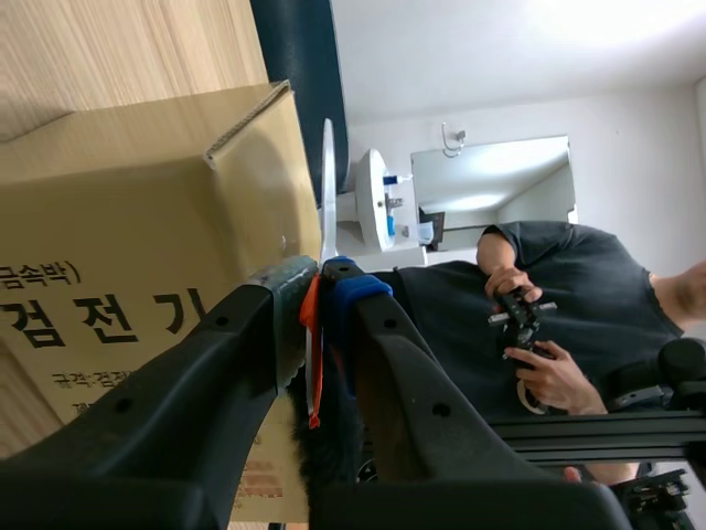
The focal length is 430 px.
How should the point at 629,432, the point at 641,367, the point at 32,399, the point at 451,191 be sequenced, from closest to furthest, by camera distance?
the point at 32,399, the point at 629,432, the point at 641,367, the point at 451,191

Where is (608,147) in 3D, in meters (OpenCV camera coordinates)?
(1.400, -0.646, 2.407)

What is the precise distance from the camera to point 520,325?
795 mm

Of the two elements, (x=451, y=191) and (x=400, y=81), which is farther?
(x=451, y=191)

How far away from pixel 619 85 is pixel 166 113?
9.071 feet

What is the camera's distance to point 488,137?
8.251 feet

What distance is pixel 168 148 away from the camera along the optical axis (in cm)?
11.8

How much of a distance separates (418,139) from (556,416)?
2.075m

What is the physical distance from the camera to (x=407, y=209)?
257.7 centimetres

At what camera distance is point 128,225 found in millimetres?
121

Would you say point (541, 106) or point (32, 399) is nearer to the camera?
point (32, 399)

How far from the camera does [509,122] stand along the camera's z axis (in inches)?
98.09

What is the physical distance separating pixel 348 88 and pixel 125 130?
87.69 inches

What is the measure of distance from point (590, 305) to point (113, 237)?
3.333 feet

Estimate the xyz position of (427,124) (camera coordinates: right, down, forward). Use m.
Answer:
(0.404, -0.823, 2.573)

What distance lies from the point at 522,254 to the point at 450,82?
1.504 m

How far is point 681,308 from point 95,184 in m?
1.118

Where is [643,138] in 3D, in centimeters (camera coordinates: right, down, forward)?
(158.1, -68.8, 237.5)

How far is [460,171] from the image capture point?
274.6 centimetres

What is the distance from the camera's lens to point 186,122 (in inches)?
5.78

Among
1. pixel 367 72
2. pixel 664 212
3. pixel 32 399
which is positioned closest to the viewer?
pixel 32 399

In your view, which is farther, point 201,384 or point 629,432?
point 629,432

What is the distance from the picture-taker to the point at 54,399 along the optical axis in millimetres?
166
